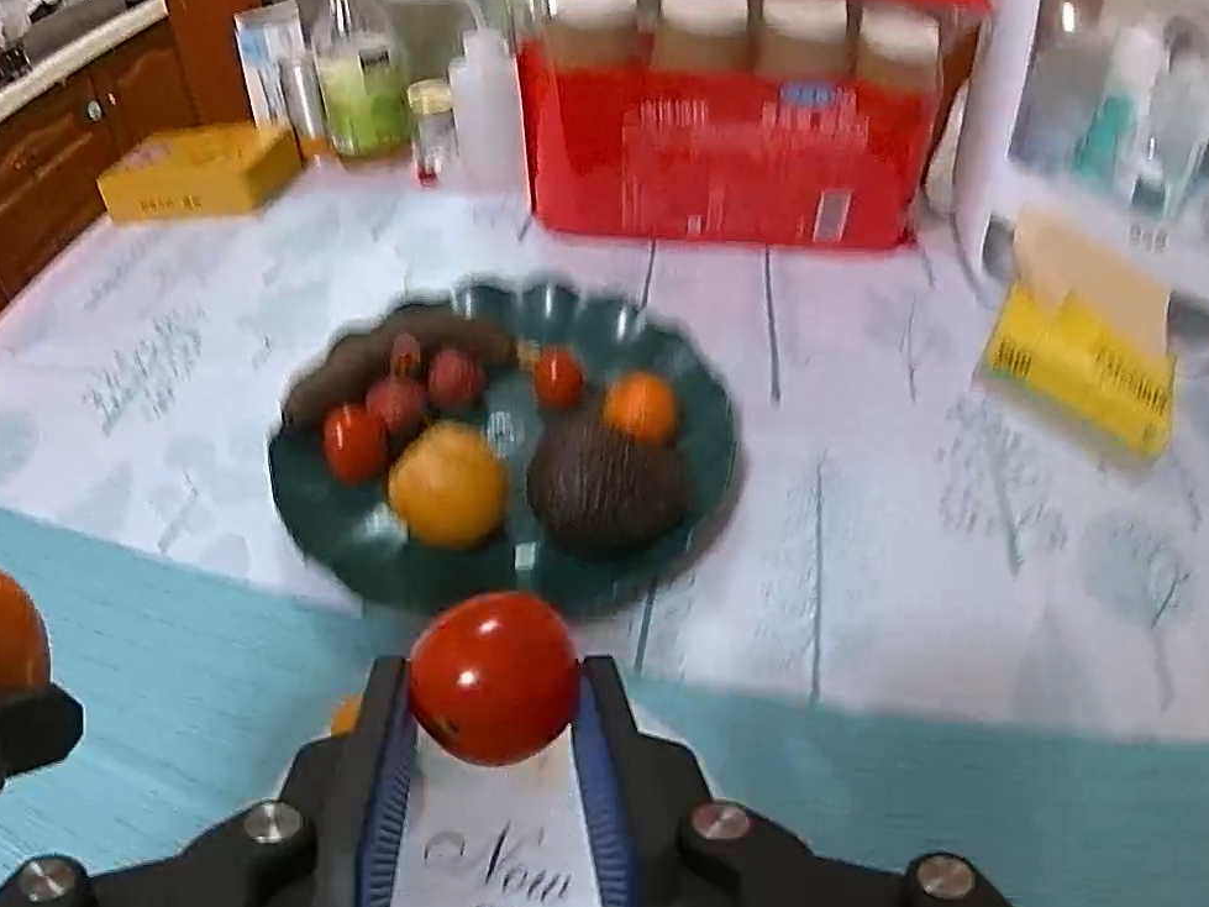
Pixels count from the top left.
Hey, the place where the avocado at pixel (608, 482) is: how would the red tomato at pixel (493, 680) have to move to get there, in the camera's left/right, up/down and forward/back? Measure in m. Count left and up and forward as positive.
Answer: -0.049, 0.028, 0.214
Would a person carrying the yellow-orange citrus fruit at pixel (447, 482) over to the dark green scalloped plate at pixel (688, 546) have to move it toward the right or the left side of the photo?
Answer: right
From where the camera sits, is the red tomato at pixel (493, 680) closer or farther than the dark green scalloped plate at pixel (688, 546)?
Answer: closer
Looking at the yellow-orange citrus fruit at pixel (447, 482), would the red tomato at pixel (493, 680) have to come closer to the camera or go farther from it to end up there?
Answer: farther
To land on the red tomato at pixel (493, 680), should the yellow-orange citrus fruit at pixel (447, 482) move up or down on screen?
Answer: down
If the fingers spread to 0.06 meters, is the red tomato at pixel (493, 680) narrow enough for them?
Answer: yes
